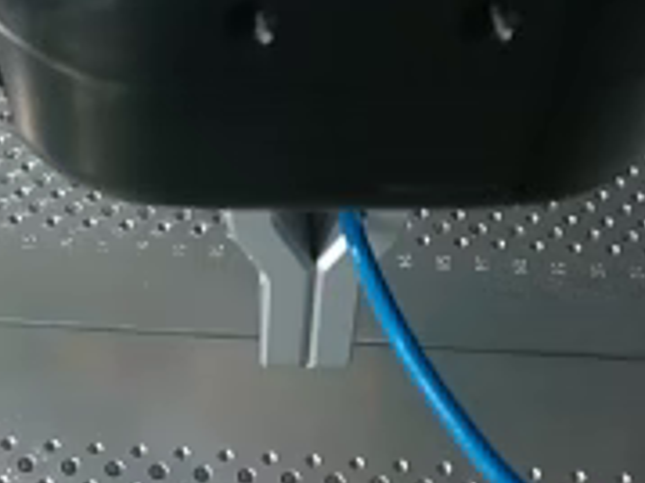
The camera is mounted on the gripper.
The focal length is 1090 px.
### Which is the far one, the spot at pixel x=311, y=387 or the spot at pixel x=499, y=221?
the spot at pixel x=499, y=221

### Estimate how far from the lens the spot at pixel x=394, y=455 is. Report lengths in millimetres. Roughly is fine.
about 502 mm

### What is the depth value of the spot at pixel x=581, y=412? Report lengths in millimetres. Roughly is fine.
about 528 mm

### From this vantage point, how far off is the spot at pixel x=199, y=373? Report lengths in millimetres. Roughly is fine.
about 522 mm

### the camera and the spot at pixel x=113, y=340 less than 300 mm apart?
nope

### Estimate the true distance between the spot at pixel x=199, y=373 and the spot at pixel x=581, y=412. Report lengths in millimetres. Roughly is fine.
about 182 mm

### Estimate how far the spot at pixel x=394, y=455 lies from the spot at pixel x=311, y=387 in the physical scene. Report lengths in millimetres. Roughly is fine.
about 52 mm

